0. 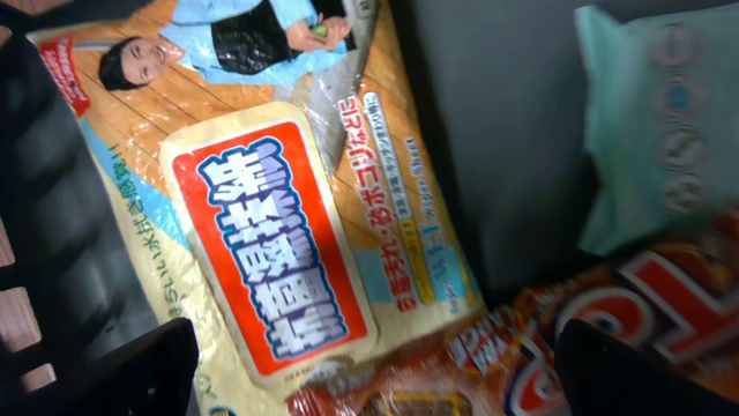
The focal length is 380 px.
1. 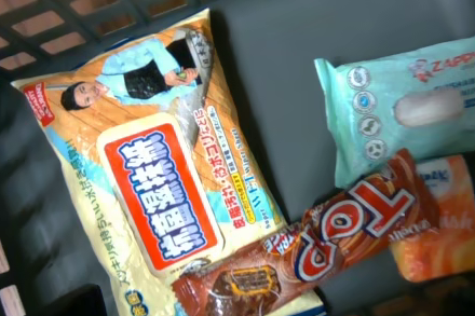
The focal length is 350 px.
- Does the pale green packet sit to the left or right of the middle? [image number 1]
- right
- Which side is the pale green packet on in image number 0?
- right
